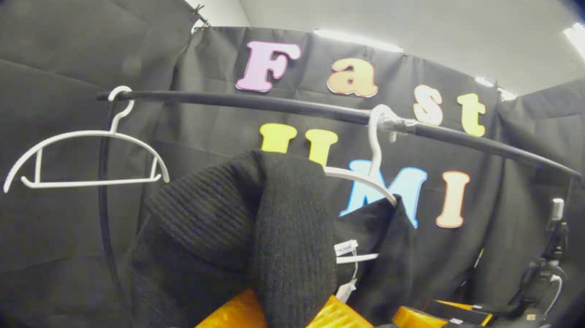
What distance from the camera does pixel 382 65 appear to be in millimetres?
984

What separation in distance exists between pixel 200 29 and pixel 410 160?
1.571 meters

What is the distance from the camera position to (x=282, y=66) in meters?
1.130

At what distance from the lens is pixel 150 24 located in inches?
33.35

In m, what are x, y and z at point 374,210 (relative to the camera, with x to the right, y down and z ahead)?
(0.116, 0.074, 0.304)

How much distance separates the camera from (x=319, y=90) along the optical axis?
106.2cm

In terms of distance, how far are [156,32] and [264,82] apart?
0.733m

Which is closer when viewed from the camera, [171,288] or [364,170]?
[171,288]

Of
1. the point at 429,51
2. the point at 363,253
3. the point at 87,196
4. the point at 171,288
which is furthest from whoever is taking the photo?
the point at 429,51

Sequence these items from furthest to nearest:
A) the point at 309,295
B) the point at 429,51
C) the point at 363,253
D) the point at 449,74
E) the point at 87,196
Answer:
the point at 429,51 > the point at 449,74 > the point at 87,196 > the point at 363,253 > the point at 309,295

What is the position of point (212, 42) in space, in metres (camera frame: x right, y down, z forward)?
(-0.497, -0.879, 1.210)

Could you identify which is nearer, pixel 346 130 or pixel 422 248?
pixel 422 248

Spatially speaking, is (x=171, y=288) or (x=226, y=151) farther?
(x=226, y=151)

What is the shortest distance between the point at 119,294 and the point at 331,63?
4.505 feet

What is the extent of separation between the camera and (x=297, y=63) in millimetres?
1131

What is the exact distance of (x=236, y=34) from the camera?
1253 millimetres

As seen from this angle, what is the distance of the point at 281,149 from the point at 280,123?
0.144 metres

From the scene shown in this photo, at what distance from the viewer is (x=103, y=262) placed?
0.656 metres

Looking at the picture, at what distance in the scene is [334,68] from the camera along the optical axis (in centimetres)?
106.4

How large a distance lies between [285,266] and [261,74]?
1.218 meters

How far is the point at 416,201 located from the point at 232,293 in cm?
88.1

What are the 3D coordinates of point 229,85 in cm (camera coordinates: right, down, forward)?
(-33.9, -48.8, 116.3)

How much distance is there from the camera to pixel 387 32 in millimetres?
2498
